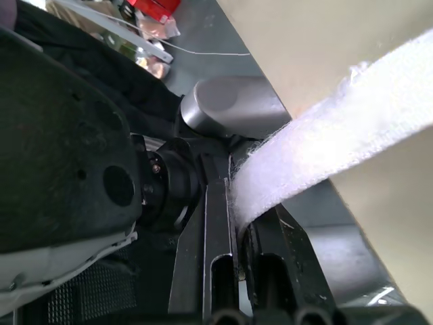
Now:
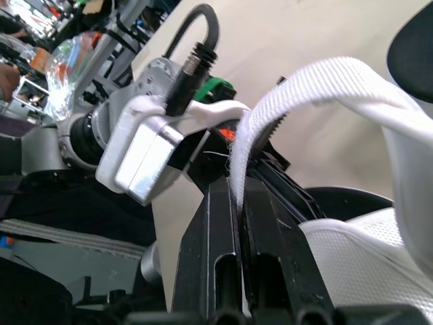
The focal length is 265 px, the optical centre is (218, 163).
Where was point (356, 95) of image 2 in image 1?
moved
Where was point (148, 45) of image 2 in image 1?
out of view
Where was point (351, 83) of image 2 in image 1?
moved
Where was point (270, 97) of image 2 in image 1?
moved
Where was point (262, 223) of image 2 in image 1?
on the gripper
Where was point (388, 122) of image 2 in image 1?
moved
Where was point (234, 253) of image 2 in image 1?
on the gripper
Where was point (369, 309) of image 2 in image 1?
on the gripper
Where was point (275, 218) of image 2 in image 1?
on the gripper
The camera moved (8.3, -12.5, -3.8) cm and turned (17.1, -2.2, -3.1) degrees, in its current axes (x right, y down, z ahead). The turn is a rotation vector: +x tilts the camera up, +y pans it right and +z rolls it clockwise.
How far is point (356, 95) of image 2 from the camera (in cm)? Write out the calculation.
Same point in image 1: it moved, so can't triangulate
Depth by eye: about 6.1 cm
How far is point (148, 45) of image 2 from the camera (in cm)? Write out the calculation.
Same point in image 1: out of view, so can't triangulate
Depth by eye: about 64.2 cm
